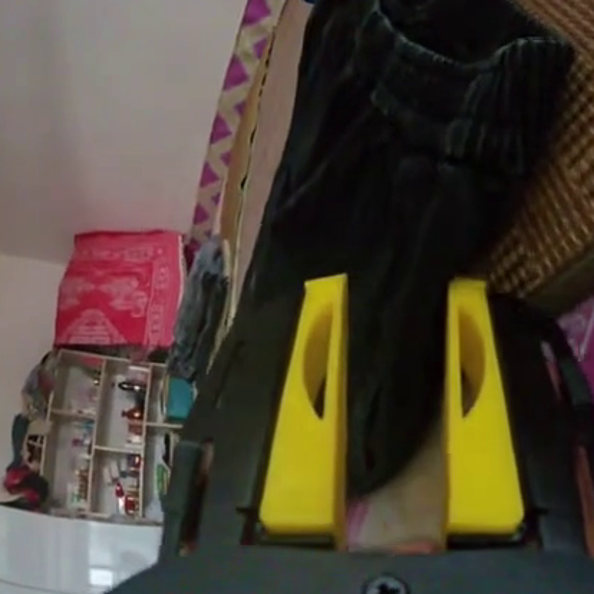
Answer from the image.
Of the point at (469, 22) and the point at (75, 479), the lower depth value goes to the point at (469, 22).
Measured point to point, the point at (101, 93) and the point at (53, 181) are 1.07 meters apart.
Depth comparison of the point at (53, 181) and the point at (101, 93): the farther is the point at (53, 181).
